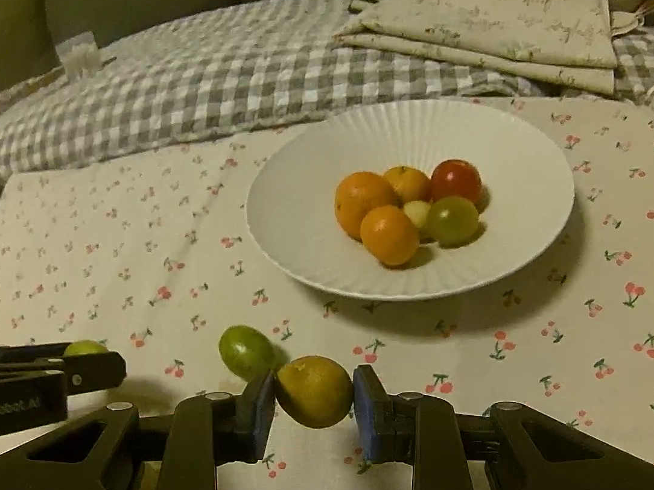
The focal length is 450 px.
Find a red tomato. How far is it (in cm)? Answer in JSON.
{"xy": [457, 181], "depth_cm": 27.0}
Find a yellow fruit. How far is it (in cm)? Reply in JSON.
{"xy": [315, 392], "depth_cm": 12.5}
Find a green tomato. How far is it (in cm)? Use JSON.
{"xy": [452, 220], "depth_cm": 25.1}
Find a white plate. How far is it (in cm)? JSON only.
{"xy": [315, 190], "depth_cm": 32.1}
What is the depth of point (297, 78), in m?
0.439
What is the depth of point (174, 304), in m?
0.298
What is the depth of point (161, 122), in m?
0.474
